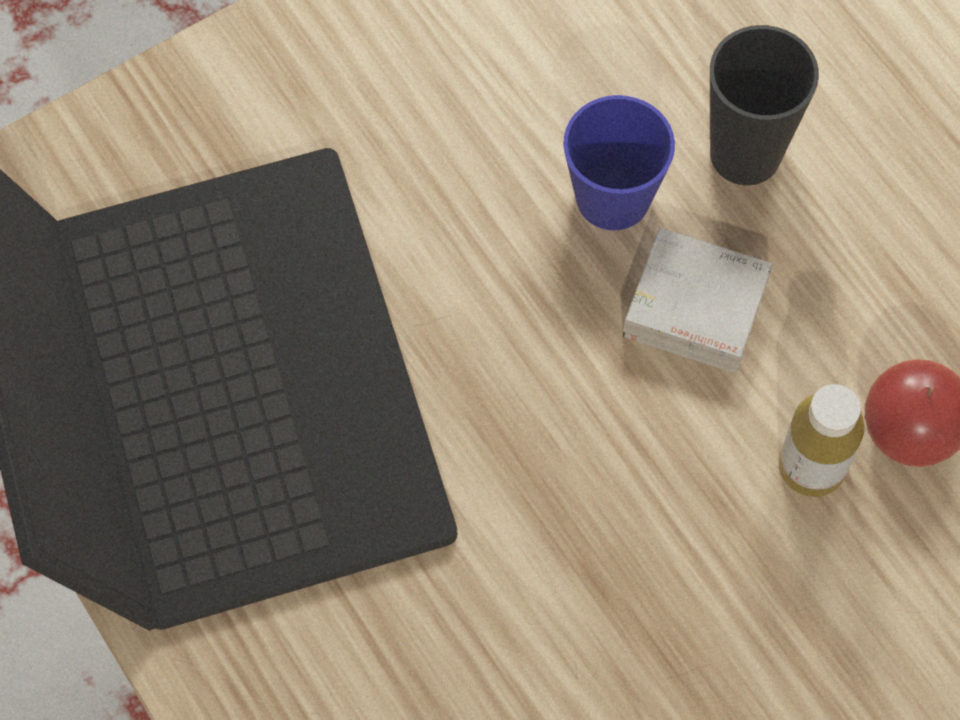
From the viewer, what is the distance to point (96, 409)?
1.36 metres

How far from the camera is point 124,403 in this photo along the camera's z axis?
1.38m

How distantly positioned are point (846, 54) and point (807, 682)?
0.47 m

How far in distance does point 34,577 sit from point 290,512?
821mm

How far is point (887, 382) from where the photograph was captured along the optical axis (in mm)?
1333

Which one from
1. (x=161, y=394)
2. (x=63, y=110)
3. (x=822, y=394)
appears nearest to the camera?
(x=822, y=394)

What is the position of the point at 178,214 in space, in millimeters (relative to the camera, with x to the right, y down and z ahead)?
(-208, -101, 1433)

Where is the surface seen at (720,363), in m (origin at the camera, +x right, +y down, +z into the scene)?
(0.161, 0.002, 1.389)

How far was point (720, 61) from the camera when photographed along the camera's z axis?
1.38m

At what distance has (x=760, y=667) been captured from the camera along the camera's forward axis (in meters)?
1.32

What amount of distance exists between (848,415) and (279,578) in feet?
1.23

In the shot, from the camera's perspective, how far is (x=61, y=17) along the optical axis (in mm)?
2352

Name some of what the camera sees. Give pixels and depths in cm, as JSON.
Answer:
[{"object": "box", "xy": [697, 300], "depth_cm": 138.7}]

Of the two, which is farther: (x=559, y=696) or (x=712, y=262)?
(x=712, y=262)

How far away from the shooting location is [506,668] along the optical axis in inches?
51.84

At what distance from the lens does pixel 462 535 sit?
1.35 meters

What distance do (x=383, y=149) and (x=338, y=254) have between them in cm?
9.4

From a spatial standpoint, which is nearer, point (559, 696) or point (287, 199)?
point (559, 696)
